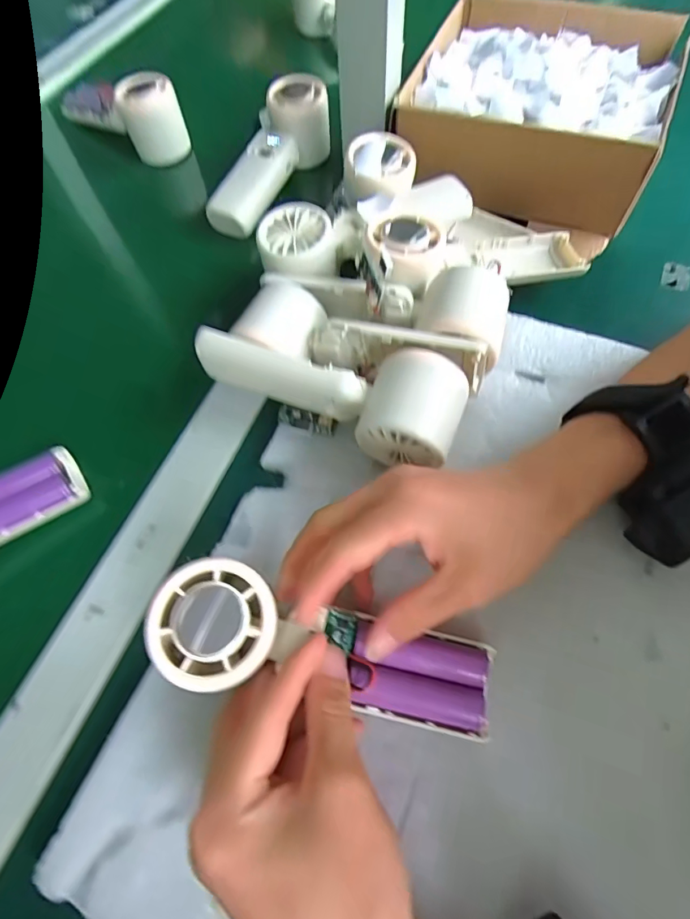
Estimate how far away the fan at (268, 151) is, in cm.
41.0
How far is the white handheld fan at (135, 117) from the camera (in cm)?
45.9
